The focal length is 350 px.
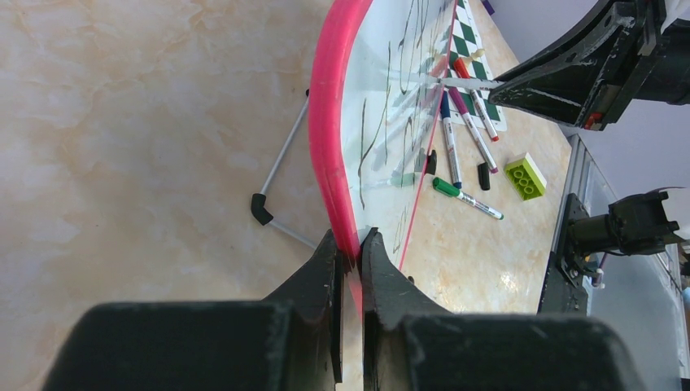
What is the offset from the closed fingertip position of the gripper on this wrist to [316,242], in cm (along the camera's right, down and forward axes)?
(-3.0, 2.1, 15.6)

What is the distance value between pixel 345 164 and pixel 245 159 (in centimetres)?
21.3

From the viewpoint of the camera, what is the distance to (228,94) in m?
0.30

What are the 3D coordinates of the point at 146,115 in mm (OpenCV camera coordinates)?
(-148, -58, 252)

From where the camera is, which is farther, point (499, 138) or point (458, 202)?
point (499, 138)

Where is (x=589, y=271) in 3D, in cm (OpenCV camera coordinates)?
(41.8, 13.3, 61.0)

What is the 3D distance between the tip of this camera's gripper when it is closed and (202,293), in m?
0.14

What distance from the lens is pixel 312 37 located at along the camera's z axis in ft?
1.24

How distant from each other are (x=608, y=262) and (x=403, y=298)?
0.81 meters

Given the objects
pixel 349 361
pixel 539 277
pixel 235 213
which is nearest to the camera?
pixel 235 213

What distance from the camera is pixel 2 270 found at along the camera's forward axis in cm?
18.6

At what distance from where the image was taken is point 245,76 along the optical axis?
1.025 ft

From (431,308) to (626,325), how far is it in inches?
32.27

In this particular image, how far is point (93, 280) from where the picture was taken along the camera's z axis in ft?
0.68

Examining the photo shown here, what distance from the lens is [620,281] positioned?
0.72 meters

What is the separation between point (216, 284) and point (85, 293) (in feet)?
0.25

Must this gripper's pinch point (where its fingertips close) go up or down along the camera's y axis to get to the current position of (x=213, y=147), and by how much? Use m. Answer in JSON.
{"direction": "up", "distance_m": 0.057}

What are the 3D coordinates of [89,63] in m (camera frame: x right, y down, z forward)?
(-0.181, -0.091, 0.239)

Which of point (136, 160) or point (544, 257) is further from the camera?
point (544, 257)

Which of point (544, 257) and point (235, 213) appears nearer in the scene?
point (235, 213)

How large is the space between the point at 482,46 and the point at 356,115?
2.129ft

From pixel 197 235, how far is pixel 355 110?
0.20 m

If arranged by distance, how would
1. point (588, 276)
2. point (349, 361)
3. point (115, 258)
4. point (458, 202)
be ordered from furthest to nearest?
point (588, 276) → point (458, 202) → point (349, 361) → point (115, 258)

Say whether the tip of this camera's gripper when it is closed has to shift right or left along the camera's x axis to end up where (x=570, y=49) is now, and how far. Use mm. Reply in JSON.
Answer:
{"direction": "right", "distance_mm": 176}

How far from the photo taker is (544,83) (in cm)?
30.2

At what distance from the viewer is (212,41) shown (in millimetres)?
302

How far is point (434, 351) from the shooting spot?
36 mm
